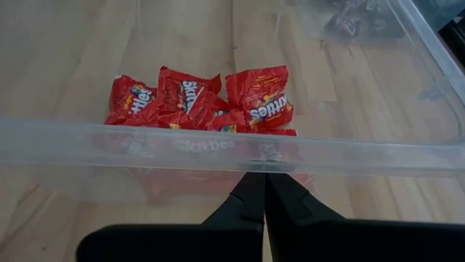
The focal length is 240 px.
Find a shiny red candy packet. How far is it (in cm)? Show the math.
Location: (256, 86)
Edges: (230, 104), (285, 96)
Size in the image = sqrt((285 - 230)^2 + (104 - 96)^2) = 56 px
Actual size: about 5.9 cm
Depth = focal length * actual size / size in the image = 240 * 5.9 / 56 = 25.3 cm
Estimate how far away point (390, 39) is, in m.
0.398
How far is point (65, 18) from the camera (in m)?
0.306
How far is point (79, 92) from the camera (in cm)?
25.2
